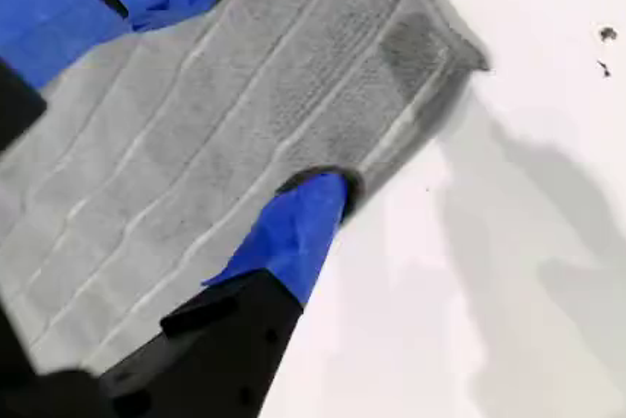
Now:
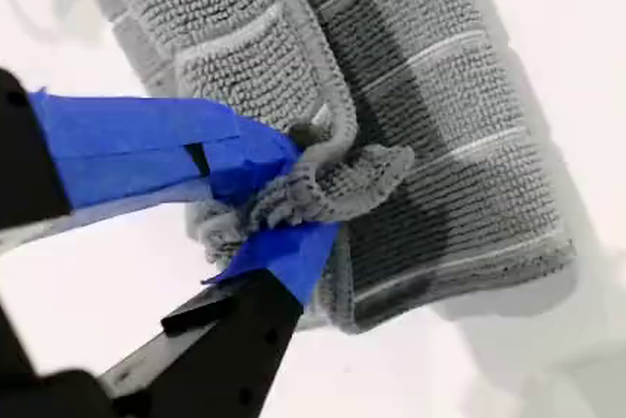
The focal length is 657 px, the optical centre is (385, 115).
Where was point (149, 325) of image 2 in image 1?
hidden
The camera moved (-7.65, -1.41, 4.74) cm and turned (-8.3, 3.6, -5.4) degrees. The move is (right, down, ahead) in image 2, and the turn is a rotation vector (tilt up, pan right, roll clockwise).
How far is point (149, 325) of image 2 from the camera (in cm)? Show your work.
Match in image 1: hidden, so can't triangulate
Depth ≈ 24.3 cm
